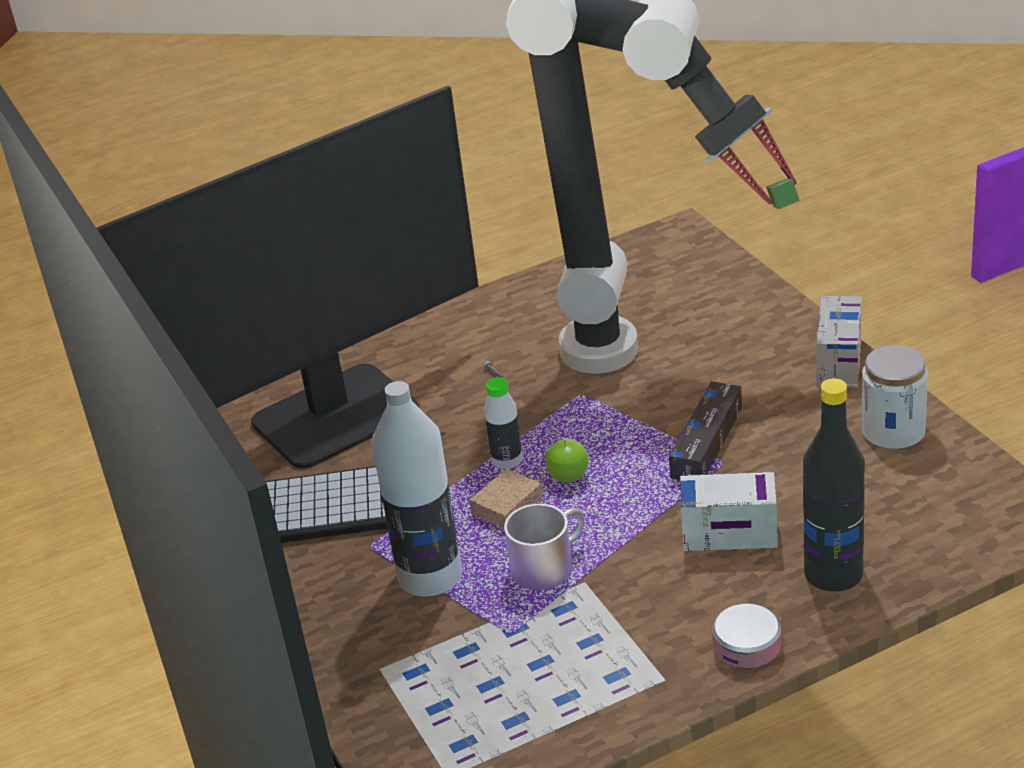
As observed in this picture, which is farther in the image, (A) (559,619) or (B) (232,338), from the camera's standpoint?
(B) (232,338)

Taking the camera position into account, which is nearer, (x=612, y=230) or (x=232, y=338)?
(x=232, y=338)

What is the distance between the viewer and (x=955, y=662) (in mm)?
3382

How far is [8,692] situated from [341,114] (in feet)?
8.050

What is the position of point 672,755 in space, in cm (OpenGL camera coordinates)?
(29.6, -68.4, -326.9)

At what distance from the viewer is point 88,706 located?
3.532 metres

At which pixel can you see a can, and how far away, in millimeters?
(746, 636), 2185 millimeters

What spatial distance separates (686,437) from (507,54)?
3422mm

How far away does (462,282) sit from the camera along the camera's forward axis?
2724 mm

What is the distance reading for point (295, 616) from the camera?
1730 mm

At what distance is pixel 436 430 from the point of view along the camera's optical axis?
7.374 feet

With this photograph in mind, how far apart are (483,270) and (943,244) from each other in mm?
1191

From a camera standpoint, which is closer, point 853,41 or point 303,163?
point 303,163

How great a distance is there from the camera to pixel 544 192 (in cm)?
498.1

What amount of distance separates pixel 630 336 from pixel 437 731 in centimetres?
80.4

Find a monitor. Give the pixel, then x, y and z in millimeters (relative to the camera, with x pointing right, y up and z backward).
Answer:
(309,268), at (-290, 166, -2544)

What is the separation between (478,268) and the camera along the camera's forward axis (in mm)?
4695

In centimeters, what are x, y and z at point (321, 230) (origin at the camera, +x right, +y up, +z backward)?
(-27.1, 21.8, -252.7)

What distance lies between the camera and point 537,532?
2386mm
